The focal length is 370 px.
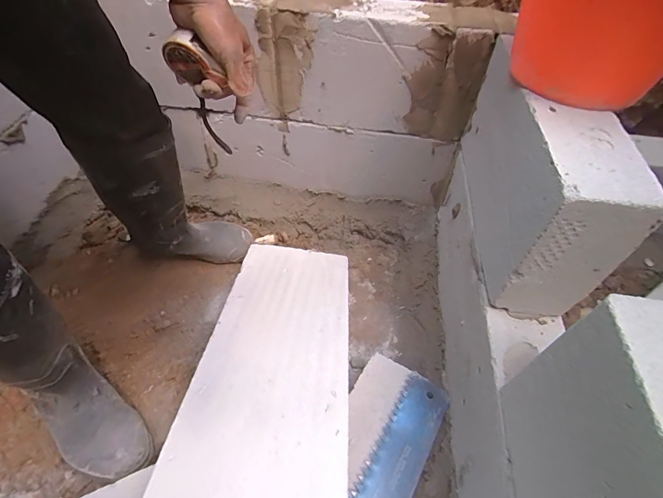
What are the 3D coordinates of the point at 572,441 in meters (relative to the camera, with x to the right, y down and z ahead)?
(0.185, 0.147, 0.281)

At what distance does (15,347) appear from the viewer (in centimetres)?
43.4

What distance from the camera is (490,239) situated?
50.4cm

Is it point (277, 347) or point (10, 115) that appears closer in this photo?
point (277, 347)

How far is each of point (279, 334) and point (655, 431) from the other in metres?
0.440

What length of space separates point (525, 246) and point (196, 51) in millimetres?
424

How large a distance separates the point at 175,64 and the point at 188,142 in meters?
0.420

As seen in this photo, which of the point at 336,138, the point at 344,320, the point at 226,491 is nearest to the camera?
the point at 226,491

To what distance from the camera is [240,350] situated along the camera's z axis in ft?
1.707

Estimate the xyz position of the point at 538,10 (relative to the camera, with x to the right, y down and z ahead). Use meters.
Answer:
(0.219, -0.252, 0.386)

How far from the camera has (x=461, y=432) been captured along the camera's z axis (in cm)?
51.3

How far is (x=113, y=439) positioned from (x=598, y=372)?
62.1 cm

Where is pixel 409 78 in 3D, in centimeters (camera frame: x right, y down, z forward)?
(13.7, -29.9, 64.6)

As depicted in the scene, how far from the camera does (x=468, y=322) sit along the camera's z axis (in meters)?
0.545

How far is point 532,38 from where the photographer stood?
41.8 cm

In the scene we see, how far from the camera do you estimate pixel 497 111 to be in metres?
0.530

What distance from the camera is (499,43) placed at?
553mm

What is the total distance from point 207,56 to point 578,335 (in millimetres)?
457

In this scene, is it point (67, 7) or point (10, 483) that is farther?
point (10, 483)

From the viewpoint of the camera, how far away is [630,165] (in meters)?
0.346

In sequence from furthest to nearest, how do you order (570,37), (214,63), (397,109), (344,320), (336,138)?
(336,138), (397,109), (344,320), (214,63), (570,37)

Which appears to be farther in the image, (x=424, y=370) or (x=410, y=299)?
(x=410, y=299)

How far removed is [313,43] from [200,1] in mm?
284
